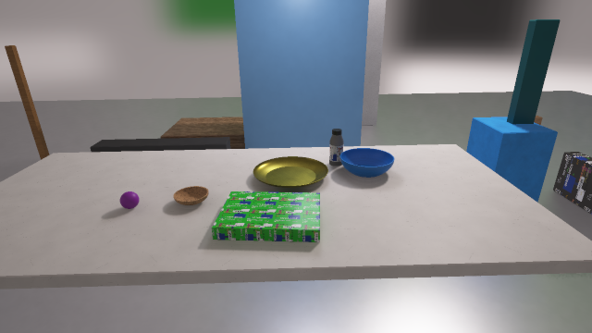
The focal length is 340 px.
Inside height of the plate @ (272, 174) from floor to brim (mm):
20 mm
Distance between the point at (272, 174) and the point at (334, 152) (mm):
205 mm
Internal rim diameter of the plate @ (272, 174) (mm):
215 mm
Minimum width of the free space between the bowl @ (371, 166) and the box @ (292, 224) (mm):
171 mm
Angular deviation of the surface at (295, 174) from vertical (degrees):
90 degrees
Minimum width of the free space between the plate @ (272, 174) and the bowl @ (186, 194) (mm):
137 mm
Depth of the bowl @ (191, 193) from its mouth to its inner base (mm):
20 mm
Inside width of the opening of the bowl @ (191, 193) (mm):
79 mm
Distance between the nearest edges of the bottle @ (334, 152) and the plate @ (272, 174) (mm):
42 mm
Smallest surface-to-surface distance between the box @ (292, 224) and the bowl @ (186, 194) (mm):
58 mm
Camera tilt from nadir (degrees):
68 degrees
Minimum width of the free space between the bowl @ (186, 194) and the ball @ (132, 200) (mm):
82 mm
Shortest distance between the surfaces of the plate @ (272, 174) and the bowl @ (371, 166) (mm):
44 mm
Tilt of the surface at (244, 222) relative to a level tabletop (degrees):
0 degrees
